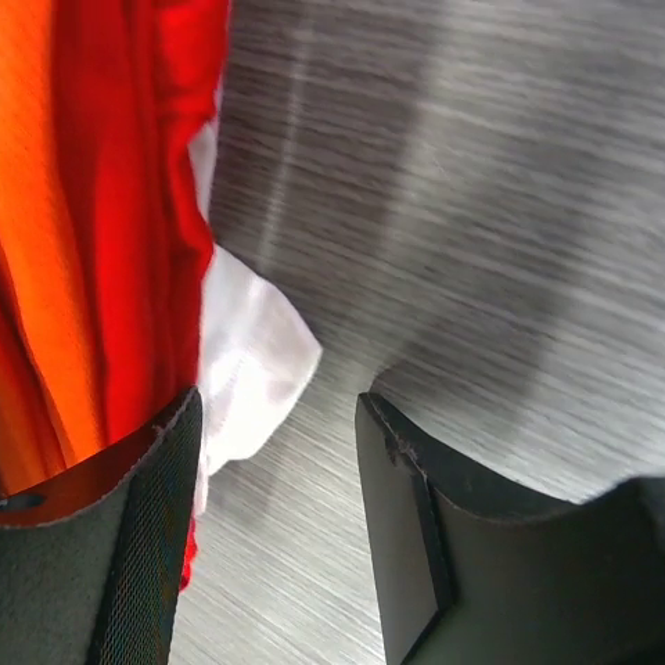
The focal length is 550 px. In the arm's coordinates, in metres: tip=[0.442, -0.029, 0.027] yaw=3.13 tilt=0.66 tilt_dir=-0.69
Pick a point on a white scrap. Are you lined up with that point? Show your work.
White scrap: pixel (255, 353)
Going straight down, the gripper lands at: (306, 381)
Gap right in the image ≈ -0.015 m
Gap up in the image ≈ 0.006 m
Image right, in the arm's axes = (cos(yaw), sin(yaw)) = (cos(3.13), sin(3.13)) = (-1.000, 0.012)
Image up, in the arm's axes = (-sin(yaw), cos(yaw)) = (-0.012, -1.000)
Move = gap right * image right + gap up * image up = -0.015 * (-1.000, 0.012) + 0.006 * (-0.012, -1.000) = (0.015, -0.006) m
New position = tip + move = (0.442, -0.029) + (0.015, -0.006) = (0.457, -0.035) m
Distance to move = sqrt(0.015^2 + (-0.006)^2) = 0.016 m
Lined up (within 0.02 m)? 0.016 < 0.02, so yes
